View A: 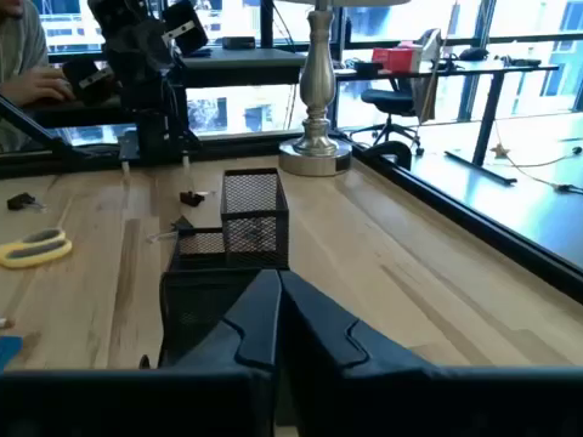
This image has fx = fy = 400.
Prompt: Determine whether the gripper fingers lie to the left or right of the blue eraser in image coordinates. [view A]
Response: right

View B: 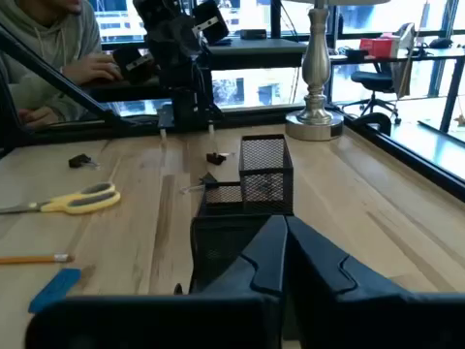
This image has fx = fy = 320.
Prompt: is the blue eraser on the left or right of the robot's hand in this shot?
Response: left

